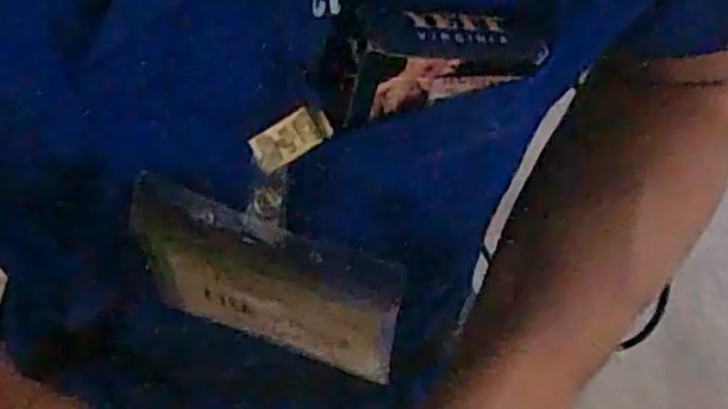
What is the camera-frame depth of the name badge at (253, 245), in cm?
26.3
